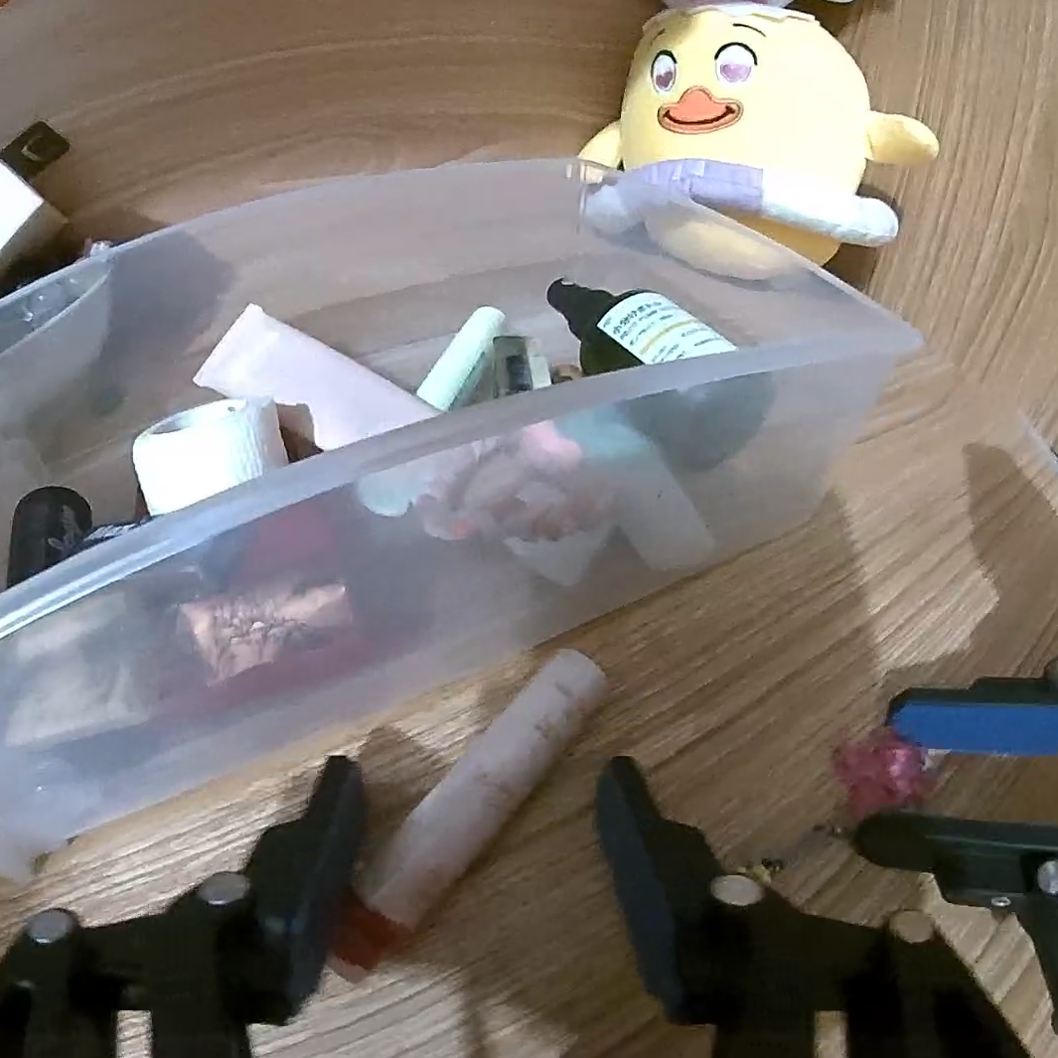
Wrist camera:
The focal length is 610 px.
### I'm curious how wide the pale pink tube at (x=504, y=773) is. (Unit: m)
0.017

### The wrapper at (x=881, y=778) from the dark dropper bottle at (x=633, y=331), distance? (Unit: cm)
14.6

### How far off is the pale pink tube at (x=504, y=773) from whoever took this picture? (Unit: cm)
12.1

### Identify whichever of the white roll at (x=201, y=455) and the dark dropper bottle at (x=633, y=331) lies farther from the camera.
dark dropper bottle

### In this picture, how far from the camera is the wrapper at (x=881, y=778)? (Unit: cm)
12.4

